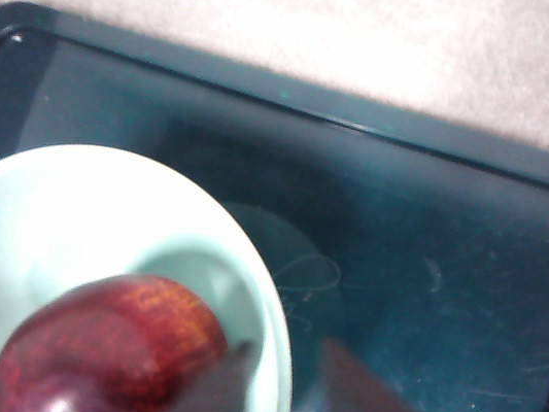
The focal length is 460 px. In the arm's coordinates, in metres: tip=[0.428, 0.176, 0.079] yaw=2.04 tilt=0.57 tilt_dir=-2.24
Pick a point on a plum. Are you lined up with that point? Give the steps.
Plum: at (103, 373)
Where the gripper would land: (288, 354)
Gap right in the image ≈ -0.039 m
Gap up in the image ≈ -0.004 m
Image right, in the arm's axes = (cos(yaw), sin(yaw)) = (cos(2.04), sin(2.04)) = (-0.452, 0.892)
Image up, in the arm's axes = (-sin(yaw), cos(yaw)) = (-0.892, -0.452)
Move = gap right * image right + gap up * image up = -0.039 * (-0.452, 0.892) + (-0.004) * (-0.892, -0.452) = (0.021, -0.033) m
New position = tip + move = (0.428, 0.176) + (0.021, -0.033) = (0.449, 0.143) m
Length of the move = sqrt(0.021^2 + (-0.033)^2) = 0.039 m
Lined up (within 0.02 m)? 0.039 >= 0.02, so no
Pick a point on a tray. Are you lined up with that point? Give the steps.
Tray: at (442, 276)
Where the gripper would land: (288, 354)
Gap right in the image ≈ 0.042 m
Gap up in the image ≈ 0.023 m
Image right, in the arm's axes = (cos(yaw), sin(yaw)) = (cos(2.04), sin(2.04)) = (-0.452, 0.892)
Image up, in the arm's axes = (-sin(yaw), cos(yaw)) = (-0.892, -0.452)
Move = gap right * image right + gap up * image up = 0.042 * (-0.452, 0.892) + 0.023 * (-0.892, -0.452) = (-0.040, 0.027) m
New position = tip + move = (0.428, 0.176) + (-0.040, 0.027) = (0.388, 0.203) m
Length of the move = sqrt((-0.040)^2 + 0.027^2) = 0.048 m
Lined up (within 0.02 m)? 0.048 >= 0.02, so no
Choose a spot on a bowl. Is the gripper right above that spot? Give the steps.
Bowl: at (52, 225)
Where the gripper would land: (288, 354)
Gap right in the image ≈ -0.076 m
Gap up in the image ≈ 0.038 m
Image right, in the arm's axes = (cos(yaw), sin(yaw)) = (cos(2.04), sin(2.04)) = (-0.452, 0.892)
Image up, in the arm's axes = (-sin(yaw), cos(yaw)) = (-0.892, -0.452)
Move = gap right * image right + gap up * image up = -0.076 * (-0.452, 0.892) + 0.038 * (-0.892, -0.452) = (0.000, -0.085) m
New position = tip + move = (0.428, 0.176) + (0.000, -0.085) = (0.428, 0.091) m
Length of the move = sqrt(0.000^2 + (-0.085)^2) = 0.085 m
Lined up (within 0.02 m)? 0.085 >= 0.02, so no
